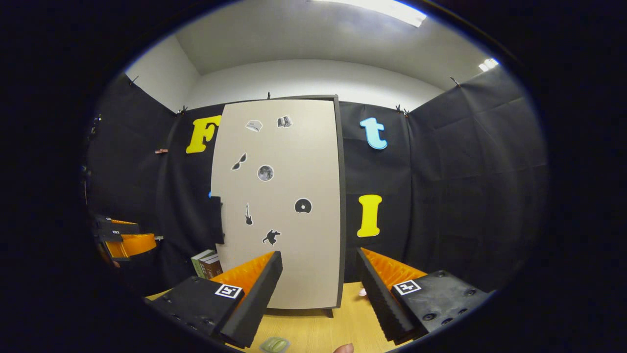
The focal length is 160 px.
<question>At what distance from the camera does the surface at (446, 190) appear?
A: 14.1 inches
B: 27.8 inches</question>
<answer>B</answer>
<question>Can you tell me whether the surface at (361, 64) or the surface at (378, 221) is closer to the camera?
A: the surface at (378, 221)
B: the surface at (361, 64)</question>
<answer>A</answer>
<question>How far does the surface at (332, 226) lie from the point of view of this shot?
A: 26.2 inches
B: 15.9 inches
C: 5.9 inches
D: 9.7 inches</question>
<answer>B</answer>
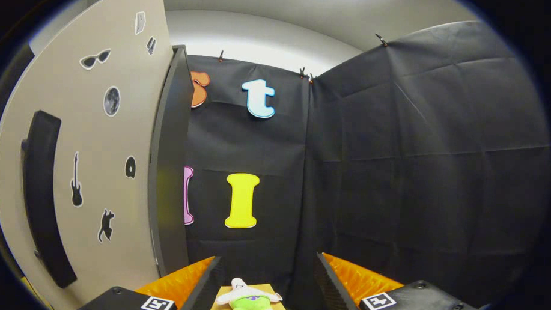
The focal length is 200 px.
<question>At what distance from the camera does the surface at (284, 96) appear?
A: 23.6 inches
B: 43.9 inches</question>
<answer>B</answer>
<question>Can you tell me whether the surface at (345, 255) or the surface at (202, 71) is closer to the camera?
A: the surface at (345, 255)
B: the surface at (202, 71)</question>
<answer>A</answer>
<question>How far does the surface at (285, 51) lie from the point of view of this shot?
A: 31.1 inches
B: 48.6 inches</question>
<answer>B</answer>
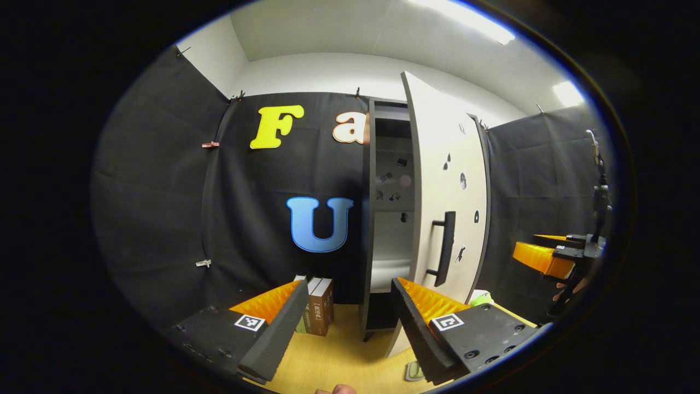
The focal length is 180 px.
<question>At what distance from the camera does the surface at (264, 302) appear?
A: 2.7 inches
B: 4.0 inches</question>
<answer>B</answer>
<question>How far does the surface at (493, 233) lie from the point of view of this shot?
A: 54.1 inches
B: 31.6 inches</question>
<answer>B</answer>
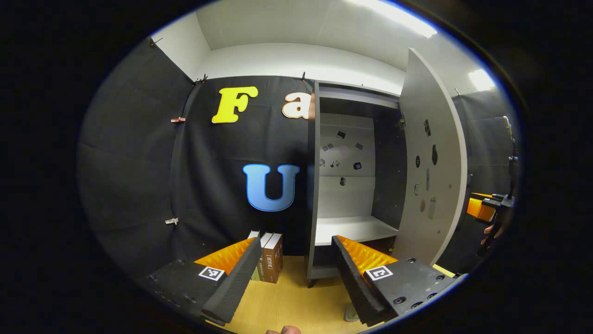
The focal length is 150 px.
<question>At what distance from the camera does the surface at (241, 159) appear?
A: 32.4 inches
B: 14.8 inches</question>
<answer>A</answer>
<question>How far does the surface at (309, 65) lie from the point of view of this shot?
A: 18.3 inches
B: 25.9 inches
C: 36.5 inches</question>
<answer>C</answer>
